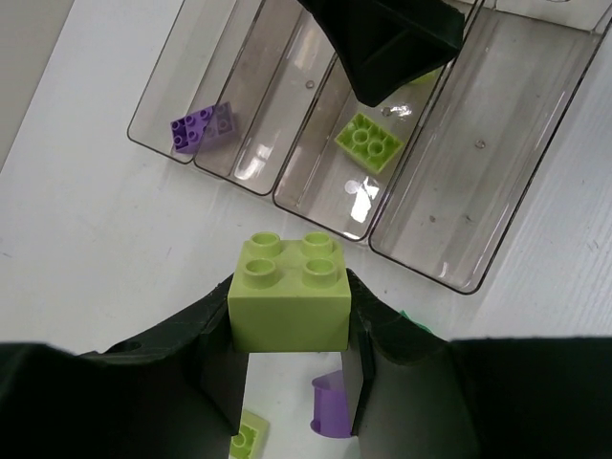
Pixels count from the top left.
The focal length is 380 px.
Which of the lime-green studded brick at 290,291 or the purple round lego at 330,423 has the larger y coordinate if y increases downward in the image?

the purple round lego

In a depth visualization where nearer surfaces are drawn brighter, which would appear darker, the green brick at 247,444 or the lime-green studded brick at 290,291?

the green brick

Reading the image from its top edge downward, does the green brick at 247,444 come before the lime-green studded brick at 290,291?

no

